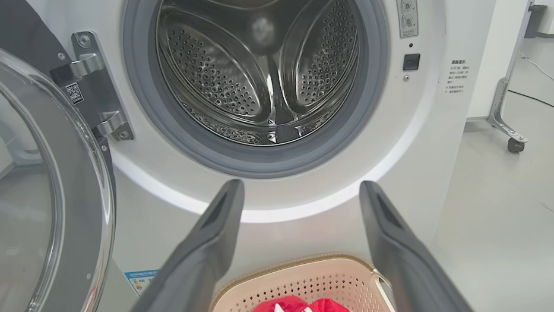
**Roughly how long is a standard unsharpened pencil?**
About 19 centimetres

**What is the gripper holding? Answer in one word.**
Nothing

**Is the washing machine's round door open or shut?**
Open

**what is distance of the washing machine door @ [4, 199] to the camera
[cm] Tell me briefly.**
In camera coordinates, the washing machine door @ [4, 199] has a depth of 23.7 cm.

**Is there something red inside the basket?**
Yes, there is

